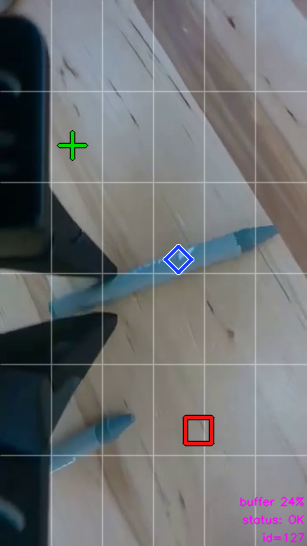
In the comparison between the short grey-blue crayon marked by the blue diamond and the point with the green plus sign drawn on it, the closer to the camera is the short grey-blue crayon marked by the blue diamond.
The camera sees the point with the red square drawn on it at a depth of nine centimetres.
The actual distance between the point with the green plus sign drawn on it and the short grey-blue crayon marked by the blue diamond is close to seven centimetres.
